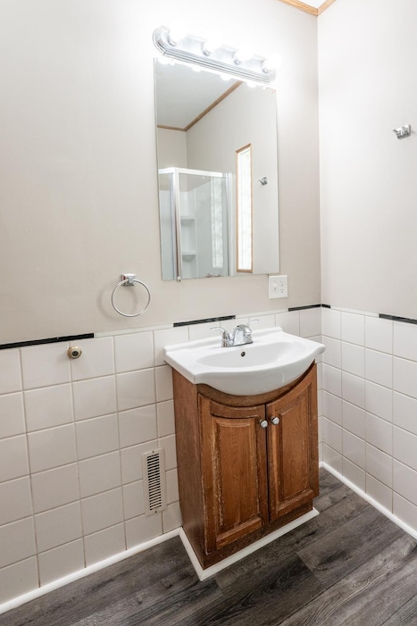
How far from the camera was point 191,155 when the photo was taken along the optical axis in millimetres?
1516

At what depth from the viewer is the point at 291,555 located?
5.17 ft

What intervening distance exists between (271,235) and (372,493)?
137 cm

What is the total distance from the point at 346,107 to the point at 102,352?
1.62 metres

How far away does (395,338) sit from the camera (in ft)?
5.14

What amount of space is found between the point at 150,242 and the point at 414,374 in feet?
4.15

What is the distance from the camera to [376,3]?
139cm

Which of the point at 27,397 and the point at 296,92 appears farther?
the point at 296,92

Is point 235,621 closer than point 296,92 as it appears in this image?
Yes

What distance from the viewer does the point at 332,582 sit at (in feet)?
4.74

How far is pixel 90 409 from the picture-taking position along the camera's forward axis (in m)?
1.51

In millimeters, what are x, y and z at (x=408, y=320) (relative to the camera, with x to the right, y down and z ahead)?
(867, 25, 1492)

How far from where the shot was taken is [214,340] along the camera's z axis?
1.69 m

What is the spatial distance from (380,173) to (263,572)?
1.74 m

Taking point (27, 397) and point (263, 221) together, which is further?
point (263, 221)

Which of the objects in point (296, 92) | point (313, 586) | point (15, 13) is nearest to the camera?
point (15, 13)

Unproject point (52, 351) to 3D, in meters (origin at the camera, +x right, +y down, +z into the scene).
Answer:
(-0.59, 0.13, 1.41)

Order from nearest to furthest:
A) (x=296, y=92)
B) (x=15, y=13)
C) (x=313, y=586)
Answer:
(x=15, y=13)
(x=313, y=586)
(x=296, y=92)

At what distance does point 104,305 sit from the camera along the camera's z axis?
1471mm

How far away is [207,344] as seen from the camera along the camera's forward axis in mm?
1668

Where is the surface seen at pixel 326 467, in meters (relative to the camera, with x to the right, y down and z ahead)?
(0.68, 0.87, 2.11)

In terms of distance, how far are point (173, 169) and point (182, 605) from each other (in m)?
1.68

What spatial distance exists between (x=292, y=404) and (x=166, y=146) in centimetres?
124
